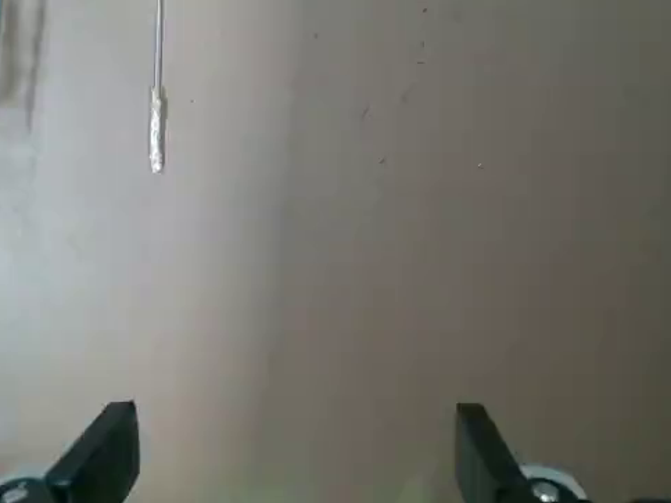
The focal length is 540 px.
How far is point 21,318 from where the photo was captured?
25.57 inches

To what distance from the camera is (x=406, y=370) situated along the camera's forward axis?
669mm

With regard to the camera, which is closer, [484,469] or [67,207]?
[484,469]

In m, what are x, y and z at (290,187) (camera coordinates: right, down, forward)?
(-0.052, -0.074, 0.616)

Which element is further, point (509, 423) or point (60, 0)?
point (509, 423)

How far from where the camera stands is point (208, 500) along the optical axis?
0.708m

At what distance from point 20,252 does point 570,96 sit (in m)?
0.664

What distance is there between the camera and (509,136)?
1.984 feet

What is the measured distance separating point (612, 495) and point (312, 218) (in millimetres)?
530

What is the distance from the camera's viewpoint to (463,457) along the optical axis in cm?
13.4

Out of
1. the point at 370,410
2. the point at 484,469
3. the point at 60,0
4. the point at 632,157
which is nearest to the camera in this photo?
the point at 484,469

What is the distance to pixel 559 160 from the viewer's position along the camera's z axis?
612mm

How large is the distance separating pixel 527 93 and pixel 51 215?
0.565 meters

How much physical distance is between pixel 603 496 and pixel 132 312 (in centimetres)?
64.3

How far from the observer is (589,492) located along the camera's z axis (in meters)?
0.710

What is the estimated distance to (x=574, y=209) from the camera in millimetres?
625

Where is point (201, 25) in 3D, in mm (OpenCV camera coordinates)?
(-147, -249, 574)

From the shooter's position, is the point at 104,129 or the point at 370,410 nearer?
the point at 104,129

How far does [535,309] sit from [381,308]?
0.610ft

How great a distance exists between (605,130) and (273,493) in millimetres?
602

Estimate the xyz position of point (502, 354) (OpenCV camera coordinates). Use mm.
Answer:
(204, 125, 665)

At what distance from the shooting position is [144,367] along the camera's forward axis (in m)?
0.665

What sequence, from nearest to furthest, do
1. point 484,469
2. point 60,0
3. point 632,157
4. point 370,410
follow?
1. point 484,469
2. point 60,0
3. point 632,157
4. point 370,410
